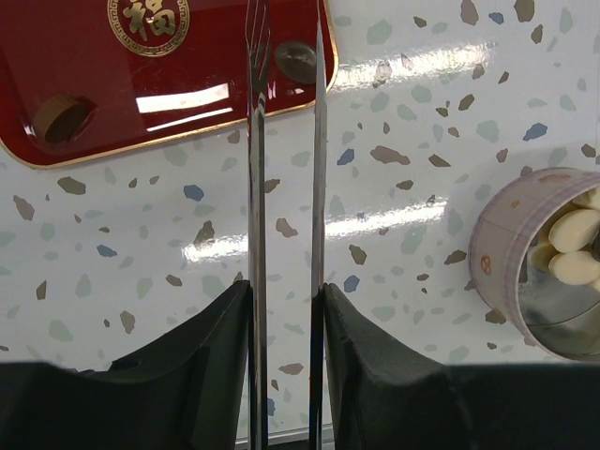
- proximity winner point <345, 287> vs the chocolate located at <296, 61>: the chocolate located at <296, 61>
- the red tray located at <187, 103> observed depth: 264 millimetres
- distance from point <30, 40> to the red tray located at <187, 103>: 113 millimetres
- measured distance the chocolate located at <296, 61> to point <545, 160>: 208 millimetres
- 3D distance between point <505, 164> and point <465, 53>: 90 millimetres
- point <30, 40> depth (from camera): 250 millimetres
